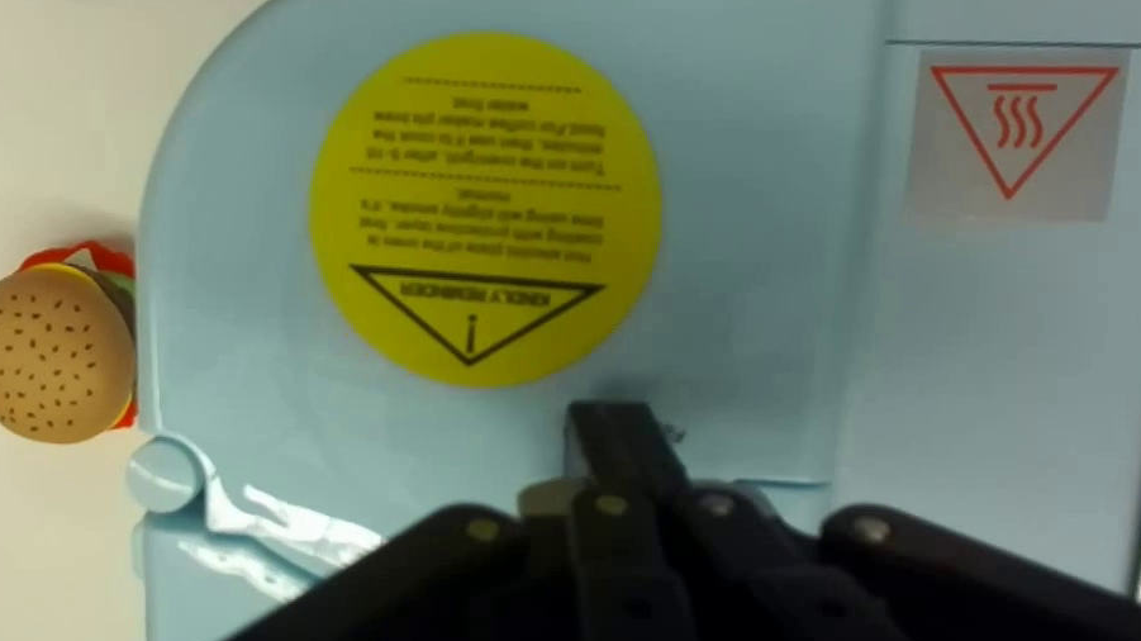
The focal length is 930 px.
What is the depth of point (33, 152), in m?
0.392
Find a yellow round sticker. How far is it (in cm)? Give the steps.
Pixel: (488, 180)
Edges: (485, 33), (485, 385)
Size in the image = 385 - 33 = 352 px
True size ~ 6.5 cm
Depth = focal length * true size / size in the image = 930 * 6.5 / 352 = 17.2 cm
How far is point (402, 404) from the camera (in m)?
0.181
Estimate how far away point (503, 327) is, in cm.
17.6
